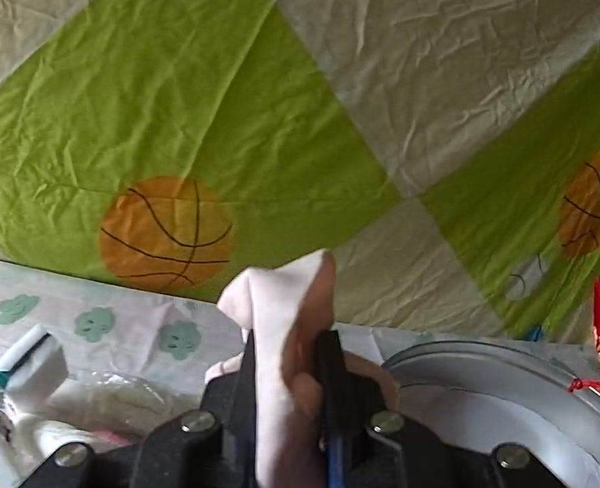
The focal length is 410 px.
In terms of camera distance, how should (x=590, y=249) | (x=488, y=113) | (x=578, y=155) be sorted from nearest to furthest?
(x=488, y=113) < (x=578, y=155) < (x=590, y=249)

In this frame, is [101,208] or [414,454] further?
[101,208]

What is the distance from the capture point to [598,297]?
192mm

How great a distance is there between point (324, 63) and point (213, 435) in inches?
14.10

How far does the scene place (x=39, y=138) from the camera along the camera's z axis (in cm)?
35.3

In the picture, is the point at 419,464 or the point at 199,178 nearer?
the point at 419,464

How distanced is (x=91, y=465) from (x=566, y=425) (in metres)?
0.441

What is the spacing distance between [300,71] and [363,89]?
0.210 ft

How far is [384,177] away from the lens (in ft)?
1.371

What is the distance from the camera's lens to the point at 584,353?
0.523 metres

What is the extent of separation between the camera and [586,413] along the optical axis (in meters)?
0.314

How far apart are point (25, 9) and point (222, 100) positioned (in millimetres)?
242

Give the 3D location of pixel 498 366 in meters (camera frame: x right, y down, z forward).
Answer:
(0.205, 0.126, 0.377)

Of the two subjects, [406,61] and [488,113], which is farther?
[488,113]

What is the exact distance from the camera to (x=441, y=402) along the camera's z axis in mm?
367

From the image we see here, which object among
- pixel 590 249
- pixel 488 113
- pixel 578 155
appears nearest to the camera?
pixel 488 113

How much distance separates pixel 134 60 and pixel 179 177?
4.91 inches

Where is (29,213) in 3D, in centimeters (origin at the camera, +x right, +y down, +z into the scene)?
(-30.0, -3.3, 38.5)

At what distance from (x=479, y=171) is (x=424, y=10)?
19.1 cm

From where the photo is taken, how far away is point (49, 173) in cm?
36.9

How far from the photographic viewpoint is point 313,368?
10.2 centimetres

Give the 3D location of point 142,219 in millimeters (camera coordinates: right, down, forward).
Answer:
(-163, -25, 403)

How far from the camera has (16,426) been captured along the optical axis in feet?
0.631
